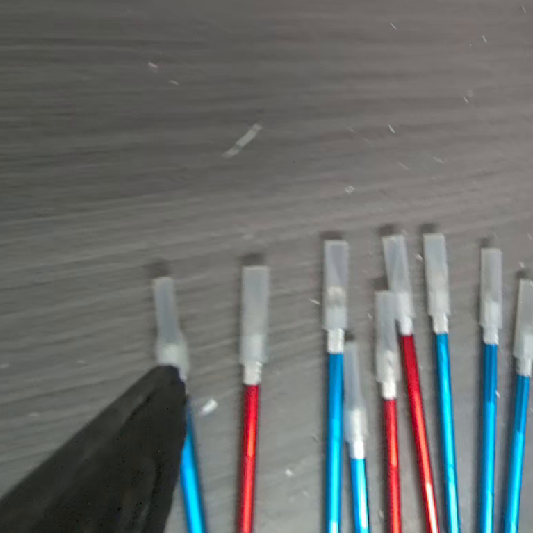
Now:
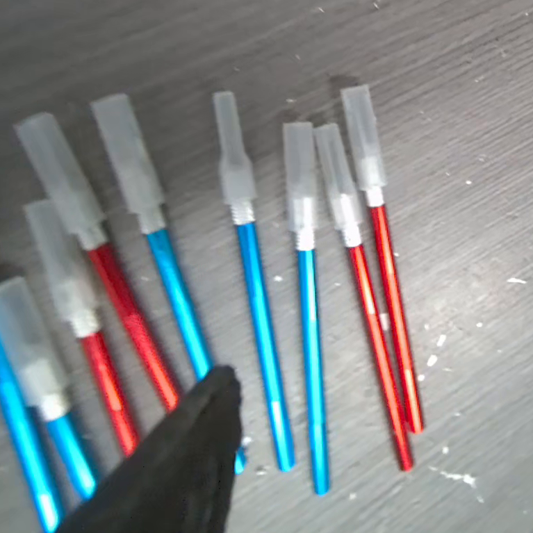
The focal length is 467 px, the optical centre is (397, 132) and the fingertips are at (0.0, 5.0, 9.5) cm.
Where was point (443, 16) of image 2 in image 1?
out of view
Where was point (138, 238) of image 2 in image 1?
[428, 334]
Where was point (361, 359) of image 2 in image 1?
out of view
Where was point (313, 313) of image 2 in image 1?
[522, 428]
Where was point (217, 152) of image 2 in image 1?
[483, 287]
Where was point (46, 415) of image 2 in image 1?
[353, 452]
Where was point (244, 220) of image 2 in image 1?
[490, 341]
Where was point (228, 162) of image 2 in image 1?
[491, 297]
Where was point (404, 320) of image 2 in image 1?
out of view
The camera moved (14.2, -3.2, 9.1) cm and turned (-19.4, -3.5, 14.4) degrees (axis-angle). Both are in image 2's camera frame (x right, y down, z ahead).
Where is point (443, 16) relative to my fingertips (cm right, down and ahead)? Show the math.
Same point in image 1: out of view, so can't triangulate
Estimated depth ≈ 21.1 cm
Right of the camera ≈ 2.1 cm
Down from the camera ≈ -4.9 cm
From the fingertips = (right, down, depth) - fingertips = (2.1, -4.9, 21.1) - (0.0, 5.0, 9.5) = (2.1, -9.9, 11.6) cm
Would the fingertips close on that exact spot? no
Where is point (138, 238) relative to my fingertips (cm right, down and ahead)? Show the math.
Same point in image 1: (428, 334)
Lens distortion: small
With the camera's turn undone = (428, 334) rotated by (19.4, 3.5, -14.4) degrees = (480, 151)
Parallax in x = 480 - 138 = 342 px
Pixels from centre = 480 - 397 = 83 px
Depth = (focal length * move right - pixels from centre * move ahead) / parallax = (467 * 14.2 - 83 * 9.1) / 342 = (6631.4 - 755.3) / 342 = 5876.1 / 342 = 17.2 cm
Right of the camera ≈ -9.6 cm
Down from the camera ≈ 3.7 cm
From the fingertips = (right, down, depth) - fingertips = (-9.6, 3.7, 17.2) - (0.0, 5.0, 9.5) = (-9.6, -1.3, 7.7) cm
Would the fingertips close on that exact spot? no
